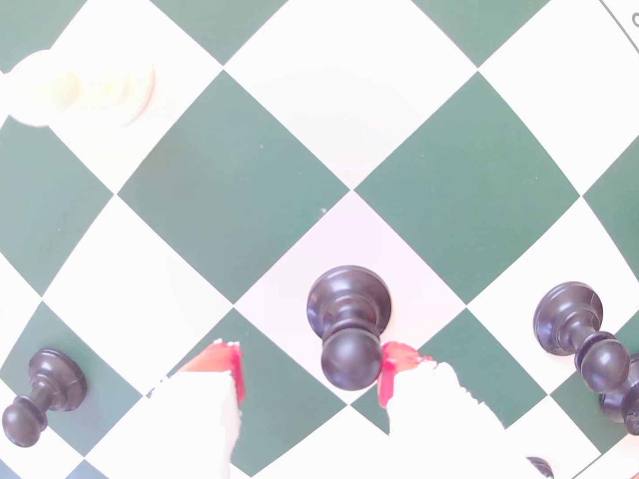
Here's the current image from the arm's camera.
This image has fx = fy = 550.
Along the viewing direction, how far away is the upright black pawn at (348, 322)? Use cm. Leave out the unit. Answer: 10.6
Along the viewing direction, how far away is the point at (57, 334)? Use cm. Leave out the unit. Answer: 12.8
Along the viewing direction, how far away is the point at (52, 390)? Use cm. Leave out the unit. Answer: 12.1
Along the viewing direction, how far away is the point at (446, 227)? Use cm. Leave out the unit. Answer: 11.6
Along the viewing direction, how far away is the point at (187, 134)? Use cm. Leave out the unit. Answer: 11.2
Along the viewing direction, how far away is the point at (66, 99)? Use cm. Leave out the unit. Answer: 7.9
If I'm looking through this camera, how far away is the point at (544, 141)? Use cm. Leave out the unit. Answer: 10.9
